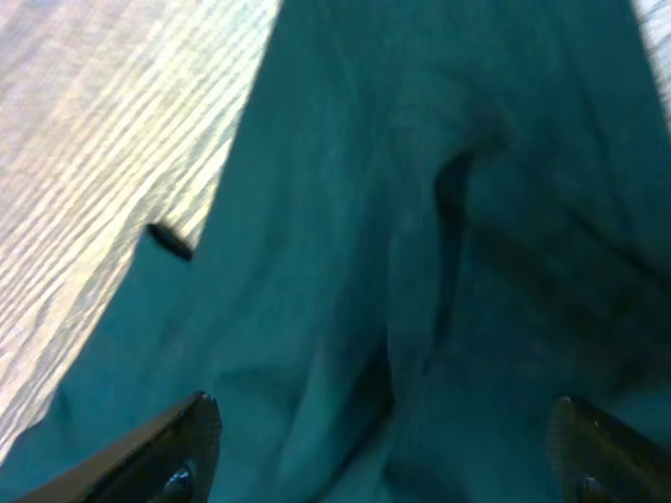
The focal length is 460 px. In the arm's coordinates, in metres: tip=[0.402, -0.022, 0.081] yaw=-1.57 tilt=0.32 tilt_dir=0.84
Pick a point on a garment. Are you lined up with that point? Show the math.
Garment: pixel (445, 274)
Going straight down, the gripper lands at: (435, 300)
Gap right in the picture ≈ 0.003 m
Gap up in the picture ≈ 0.010 m
Picture right, in the arm's axes = (cos(yaw), sin(yaw)) = (cos(-1.57), sin(-1.57)) = (0.001, -1.000)
Picture up, in the arm's axes = (-sin(yaw), cos(yaw)) = (1.000, 0.001)
Move = gap right · picture right + gap up · picture up = 0.003 · (0.001, -1.000) + 0.010 · (1.000, 0.001) = (0.010, -0.003) m
Goal = tip + move = (0.402, -0.022) + (0.010, -0.003) = (0.412, -0.025) m
Length of the move = √(0.010² + (-0.003)²) = 0.010 m
Lined up (within 0.02 m)? 0.010 < 0.02, so yes
